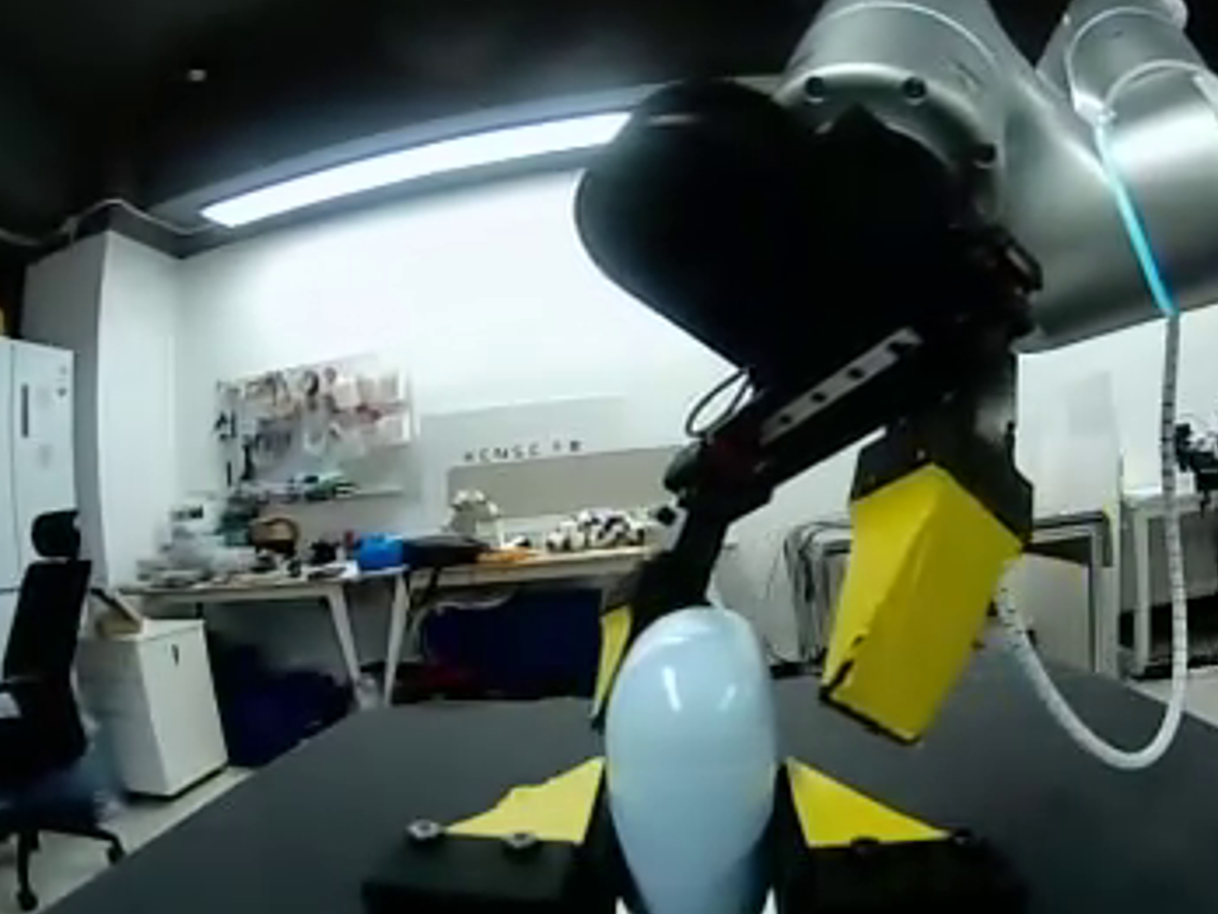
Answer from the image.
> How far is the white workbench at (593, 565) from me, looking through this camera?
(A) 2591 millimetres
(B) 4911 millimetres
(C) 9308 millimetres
A
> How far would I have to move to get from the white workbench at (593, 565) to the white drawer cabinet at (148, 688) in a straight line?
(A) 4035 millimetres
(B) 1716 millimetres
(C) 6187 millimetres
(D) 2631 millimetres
B
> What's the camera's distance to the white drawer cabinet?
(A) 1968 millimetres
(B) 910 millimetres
A
